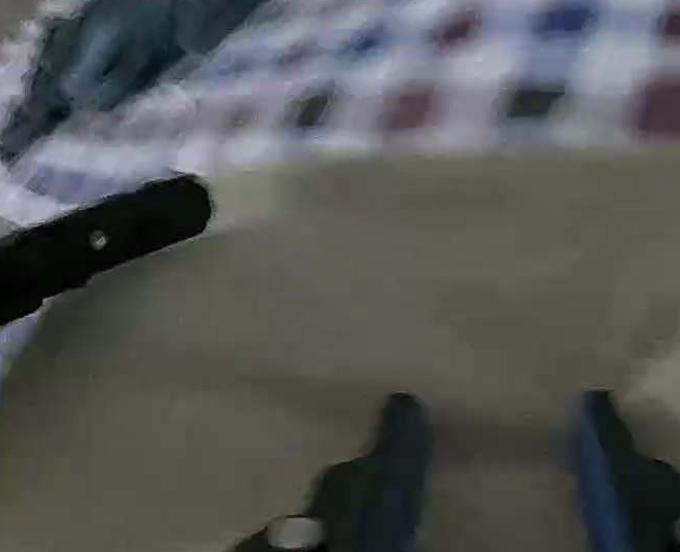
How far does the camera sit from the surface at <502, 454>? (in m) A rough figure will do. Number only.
0.13
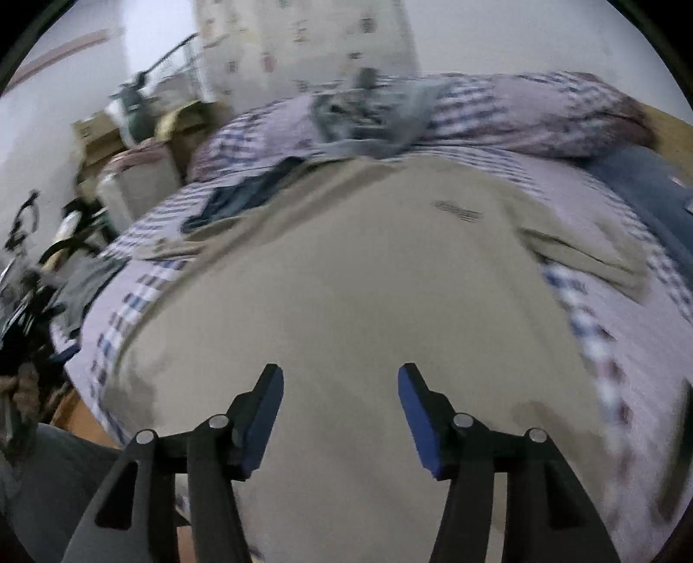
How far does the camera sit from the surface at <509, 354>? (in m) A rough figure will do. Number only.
0.19
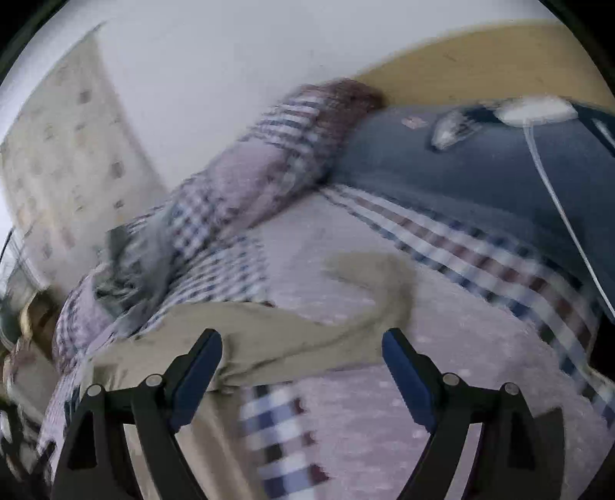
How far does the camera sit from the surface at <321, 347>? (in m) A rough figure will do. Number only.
0.29
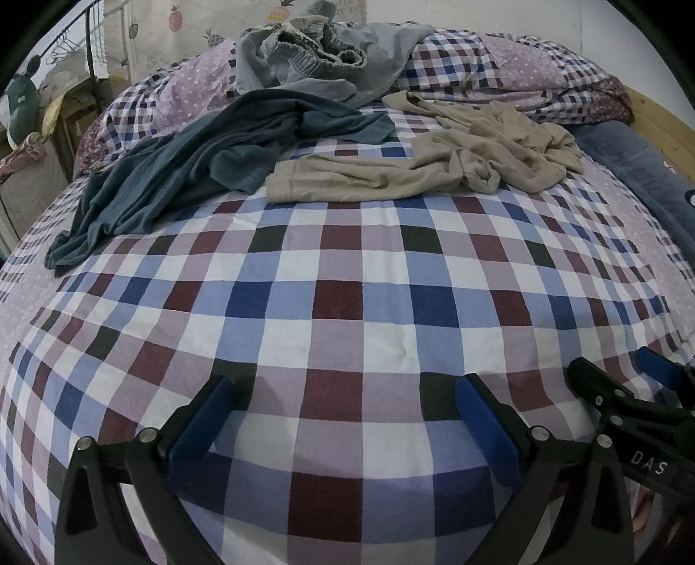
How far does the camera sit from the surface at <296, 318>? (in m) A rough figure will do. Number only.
0.13
